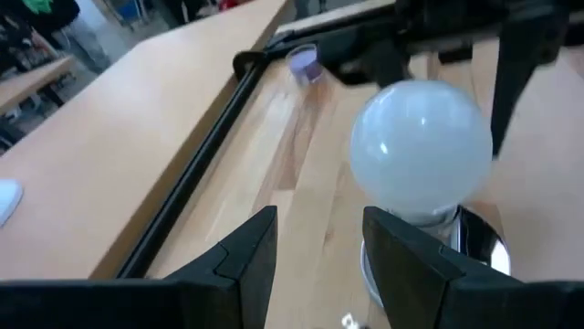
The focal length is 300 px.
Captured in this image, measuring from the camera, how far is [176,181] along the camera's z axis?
0.383m

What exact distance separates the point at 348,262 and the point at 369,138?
140mm

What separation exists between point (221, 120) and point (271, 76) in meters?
0.139

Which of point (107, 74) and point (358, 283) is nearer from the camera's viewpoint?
point (358, 283)

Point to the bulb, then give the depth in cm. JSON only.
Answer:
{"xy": [422, 151], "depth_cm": 12.6}

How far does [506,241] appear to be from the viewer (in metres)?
0.210

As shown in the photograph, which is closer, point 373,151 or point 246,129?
point 373,151

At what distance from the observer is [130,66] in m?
1.006

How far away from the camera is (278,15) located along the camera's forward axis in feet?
2.607

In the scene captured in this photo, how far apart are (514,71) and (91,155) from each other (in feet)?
2.231

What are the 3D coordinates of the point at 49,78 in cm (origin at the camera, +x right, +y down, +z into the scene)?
(-105.7, -38.5, 126.1)

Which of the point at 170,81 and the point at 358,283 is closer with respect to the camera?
the point at 358,283

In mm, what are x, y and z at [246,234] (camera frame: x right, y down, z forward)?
(-13, 18, 79)

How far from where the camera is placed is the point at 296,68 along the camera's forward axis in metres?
0.456

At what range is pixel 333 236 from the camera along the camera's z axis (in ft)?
0.869

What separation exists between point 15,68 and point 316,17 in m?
2.514

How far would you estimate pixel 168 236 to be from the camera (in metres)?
0.344

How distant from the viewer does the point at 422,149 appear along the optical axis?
0.413ft
